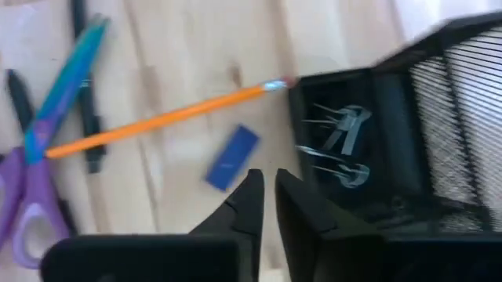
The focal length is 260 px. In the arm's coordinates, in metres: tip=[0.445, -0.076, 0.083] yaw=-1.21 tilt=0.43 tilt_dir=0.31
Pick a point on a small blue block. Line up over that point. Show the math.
Small blue block: at (231, 157)
Where the gripper would land: (260, 172)
Gap right in the picture ~ -0.023 m
Gap up in the picture ~ 0.012 m
Picture right, in the arm's axes = (cos(yaw), sin(yaw)) = (cos(-1.21), sin(-1.21)) = (0.353, -0.936)
Picture up, in the arm's axes = (-sin(yaw), cos(yaw)) = (0.936, 0.353)
Move = gap right * picture right + gap up * picture up = -0.023 * (0.353, -0.936) + 0.012 * (0.936, 0.353) = (0.003, 0.026) m
New position = tip + move = (0.445, -0.076) + (0.003, 0.026) = (0.448, -0.050) m
Length of the move = sqrt(0.003**2 + 0.026**2) = 0.026 m
Lined up before moving (within 0.02 m)? 0.026 >= 0.02, so no
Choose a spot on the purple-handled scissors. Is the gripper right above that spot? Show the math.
Purple-handled scissors: at (39, 157)
Where the gripper would land: (260, 172)
Gap right in the picture ~ -0.158 m
Gap up in the picture ~ 0.012 m
Picture right, in the arm's axes = (cos(yaw), sin(yaw)) = (cos(-1.21), sin(-1.21)) = (0.353, -0.936)
Picture up, in the arm's axes = (-sin(yaw), cos(yaw)) = (0.936, 0.353)
Move = gap right * picture right + gap up * picture up = -0.158 * (0.353, -0.936) + 0.012 * (0.936, 0.353) = (-0.045, 0.152) m
New position = tip + move = (0.445, -0.076) + (-0.045, 0.152) = (0.400, 0.076) m
Length of the move = sqrt((-0.045)**2 + 0.152**2) = 0.159 m
Lined up (within 0.02 m)? 0.159 >= 0.02, so no
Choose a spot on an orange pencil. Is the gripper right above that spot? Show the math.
Orange pencil: at (157, 121)
Where the gripper would land: (260, 172)
Gap right in the picture ~ -0.080 m
Gap up in the picture ~ 0.040 m
Picture right, in the arm's axes = (cos(yaw), sin(yaw)) = (cos(-1.21), sin(-1.21)) = (0.353, -0.936)
Picture up, in the arm's axes = (-sin(yaw), cos(yaw)) = (0.936, 0.353)
Move = gap right * picture right + gap up * picture up = -0.080 * (0.353, -0.936) + 0.040 * (0.936, 0.353) = (0.009, 0.089) m
New position = tip + move = (0.445, -0.076) + (0.009, 0.089) = (0.454, 0.013) m
Length of the move = sqrt(0.009**2 + 0.089**2) = 0.089 m
Lined up (within 0.02 m)? 0.089 >= 0.02, so no
